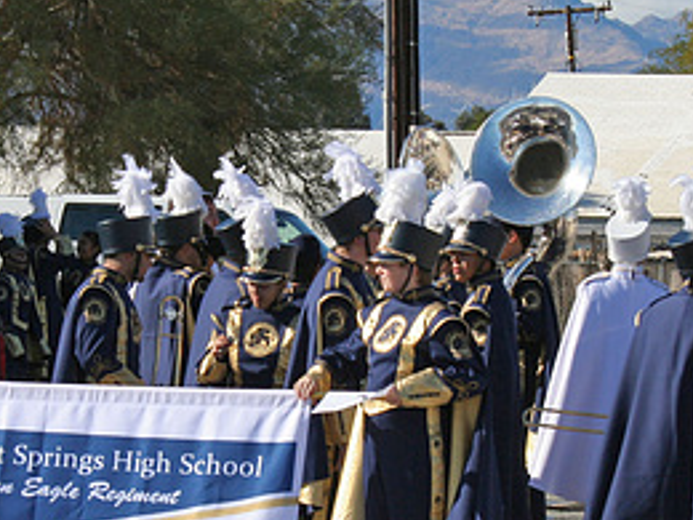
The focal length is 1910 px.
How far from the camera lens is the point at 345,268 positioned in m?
9.20

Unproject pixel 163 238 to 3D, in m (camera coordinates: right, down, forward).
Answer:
(-1.06, -0.12, 11.08)

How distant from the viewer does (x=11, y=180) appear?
31.2 meters

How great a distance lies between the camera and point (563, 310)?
25.5 m

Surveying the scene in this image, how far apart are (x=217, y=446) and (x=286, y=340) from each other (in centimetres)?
145

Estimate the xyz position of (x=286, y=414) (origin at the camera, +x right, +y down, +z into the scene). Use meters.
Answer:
(-0.26, 0.66, 8.16)

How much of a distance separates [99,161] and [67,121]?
1.18 m

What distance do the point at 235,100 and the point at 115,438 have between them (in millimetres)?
21675

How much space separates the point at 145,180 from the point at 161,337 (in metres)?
0.94

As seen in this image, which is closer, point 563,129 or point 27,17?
point 563,129

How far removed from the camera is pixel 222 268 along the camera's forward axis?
10377 mm

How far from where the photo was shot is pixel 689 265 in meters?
8.65

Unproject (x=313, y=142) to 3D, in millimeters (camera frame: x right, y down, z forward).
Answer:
(-540, -1901, 31117)

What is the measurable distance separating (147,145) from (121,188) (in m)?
17.4

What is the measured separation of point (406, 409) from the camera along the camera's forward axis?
7676mm

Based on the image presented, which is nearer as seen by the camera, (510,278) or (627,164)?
(510,278)

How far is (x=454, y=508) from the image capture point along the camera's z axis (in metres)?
7.71

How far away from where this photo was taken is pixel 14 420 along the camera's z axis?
27.5 ft

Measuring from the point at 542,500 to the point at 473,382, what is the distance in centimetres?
355

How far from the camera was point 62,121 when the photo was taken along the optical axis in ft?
96.4

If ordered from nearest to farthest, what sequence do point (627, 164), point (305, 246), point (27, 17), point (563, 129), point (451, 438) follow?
point (451, 438) → point (305, 246) → point (563, 129) → point (27, 17) → point (627, 164)

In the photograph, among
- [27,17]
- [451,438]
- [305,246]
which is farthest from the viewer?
[27,17]

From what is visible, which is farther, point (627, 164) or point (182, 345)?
point (627, 164)
